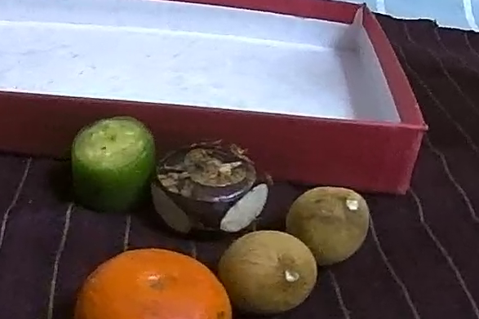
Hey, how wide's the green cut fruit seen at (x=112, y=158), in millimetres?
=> approx. 32 mm
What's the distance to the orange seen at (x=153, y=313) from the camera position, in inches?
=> approx. 6.2 in
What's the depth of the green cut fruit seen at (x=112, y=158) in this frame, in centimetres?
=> approx. 23.0 cm
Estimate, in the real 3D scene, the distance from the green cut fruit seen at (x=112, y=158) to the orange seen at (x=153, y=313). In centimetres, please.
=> approx. 8.7 cm
